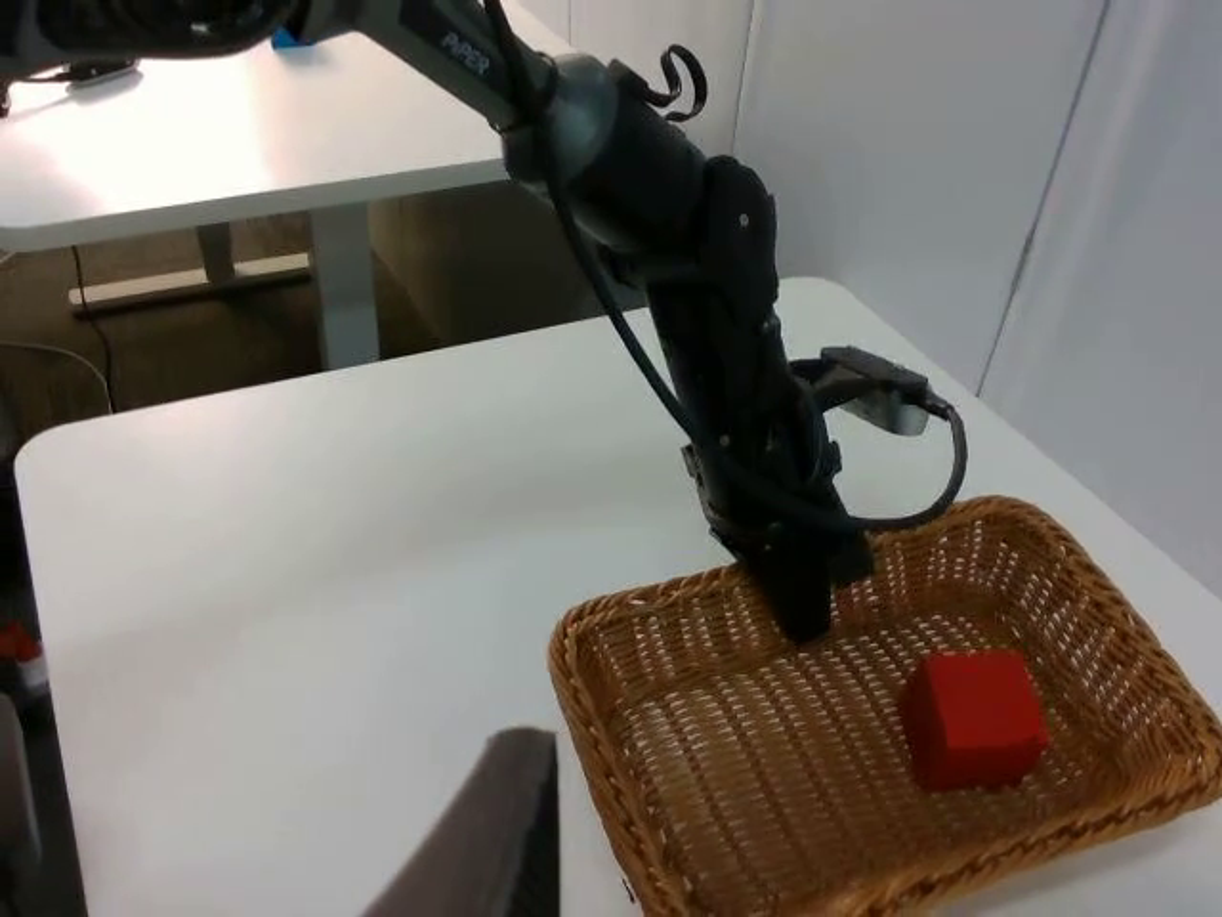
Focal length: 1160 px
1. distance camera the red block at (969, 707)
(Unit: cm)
59.1
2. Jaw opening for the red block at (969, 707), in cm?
7.0
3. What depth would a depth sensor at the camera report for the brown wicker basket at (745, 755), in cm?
62.2
